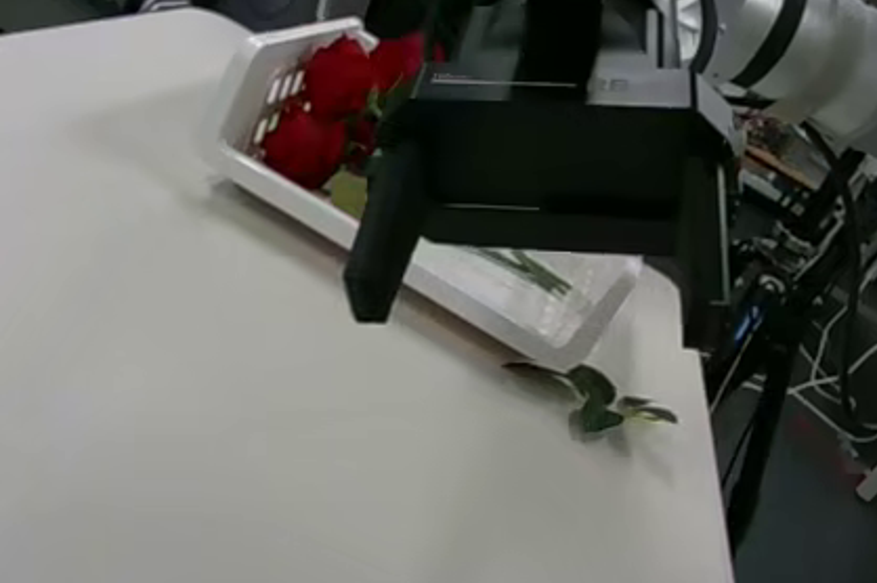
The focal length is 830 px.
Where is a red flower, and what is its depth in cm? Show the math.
Pixel: (298, 147)
Endpoints: (274, 131), (339, 164)
Apparent span = √((339 - 274)² + (164 - 131)²) = 73 px
True span ≈ 6.3 cm
Distance = focal length × true span / apparent span = 830 × 6.3 / 73 = 71.6 cm
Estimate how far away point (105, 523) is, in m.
0.375
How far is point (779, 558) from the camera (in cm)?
209.7
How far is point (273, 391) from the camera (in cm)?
50.8
